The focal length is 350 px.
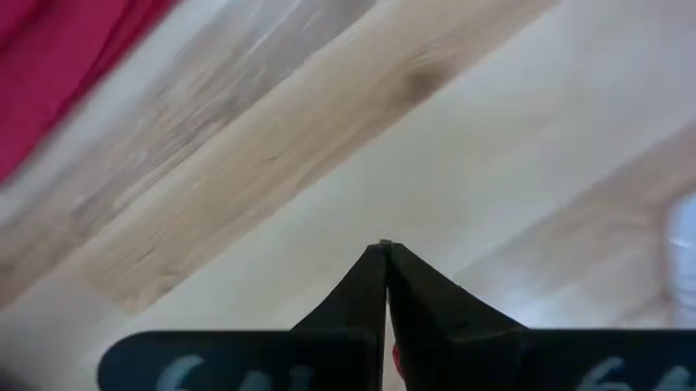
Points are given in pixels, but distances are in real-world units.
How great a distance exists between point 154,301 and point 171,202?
57 millimetres

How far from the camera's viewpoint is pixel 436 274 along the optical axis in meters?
0.083

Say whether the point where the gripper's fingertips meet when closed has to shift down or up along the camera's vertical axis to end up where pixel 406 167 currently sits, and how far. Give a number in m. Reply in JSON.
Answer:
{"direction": "up", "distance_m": 0.034}

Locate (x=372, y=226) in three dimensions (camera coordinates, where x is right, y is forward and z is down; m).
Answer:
(0.010, 0.173, 0.013)

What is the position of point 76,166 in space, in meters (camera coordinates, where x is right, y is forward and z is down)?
(-0.119, 0.151, -0.014)

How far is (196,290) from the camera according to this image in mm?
178

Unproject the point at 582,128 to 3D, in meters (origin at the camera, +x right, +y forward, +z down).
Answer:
(0.108, 0.164, -0.033)

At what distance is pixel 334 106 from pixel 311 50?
0.024m

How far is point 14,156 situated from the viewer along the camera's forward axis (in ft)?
0.471

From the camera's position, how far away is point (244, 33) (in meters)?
0.138

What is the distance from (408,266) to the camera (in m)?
0.087

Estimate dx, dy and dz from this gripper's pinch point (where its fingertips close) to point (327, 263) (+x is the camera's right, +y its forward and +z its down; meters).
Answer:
(-0.022, 0.069, 0.013)

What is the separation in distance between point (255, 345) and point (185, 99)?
13.7 cm

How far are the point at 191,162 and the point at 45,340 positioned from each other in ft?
0.426

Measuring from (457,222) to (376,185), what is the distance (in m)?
0.046

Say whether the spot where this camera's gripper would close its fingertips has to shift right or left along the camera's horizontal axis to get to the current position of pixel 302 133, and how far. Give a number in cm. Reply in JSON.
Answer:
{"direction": "left", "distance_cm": 3.1}

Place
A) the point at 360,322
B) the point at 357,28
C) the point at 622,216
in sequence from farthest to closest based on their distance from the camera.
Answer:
the point at 622,216 → the point at 357,28 → the point at 360,322

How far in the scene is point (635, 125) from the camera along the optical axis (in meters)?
0.166

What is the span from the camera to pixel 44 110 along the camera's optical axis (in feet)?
0.447

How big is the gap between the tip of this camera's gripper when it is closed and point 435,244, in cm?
7.8

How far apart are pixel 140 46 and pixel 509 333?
0.158m

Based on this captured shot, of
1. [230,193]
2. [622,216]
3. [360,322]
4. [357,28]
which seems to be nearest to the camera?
[360,322]

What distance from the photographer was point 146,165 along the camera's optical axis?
153 mm

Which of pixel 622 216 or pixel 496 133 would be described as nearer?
pixel 496 133

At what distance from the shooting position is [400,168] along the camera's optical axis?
16.4 centimetres

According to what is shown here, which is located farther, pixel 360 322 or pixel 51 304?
pixel 51 304

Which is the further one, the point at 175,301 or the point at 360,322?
the point at 175,301
